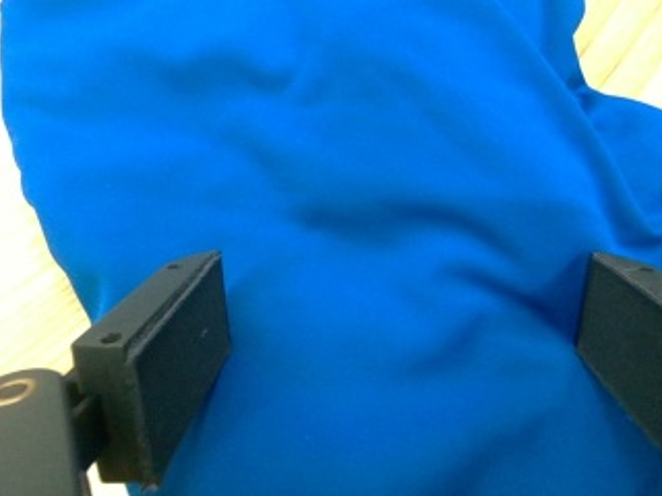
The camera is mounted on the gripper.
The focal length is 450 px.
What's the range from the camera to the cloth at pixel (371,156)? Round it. Depth: 11 centimetres.
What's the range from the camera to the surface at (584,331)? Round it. Depth: 9 centimetres.
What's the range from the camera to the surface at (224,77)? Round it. Depth: 12 centimetres.
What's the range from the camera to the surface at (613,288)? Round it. Depth: 8 centimetres.
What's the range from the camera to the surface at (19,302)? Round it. Depth: 11 centimetres.
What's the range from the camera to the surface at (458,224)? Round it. Depth: 10 centimetres.
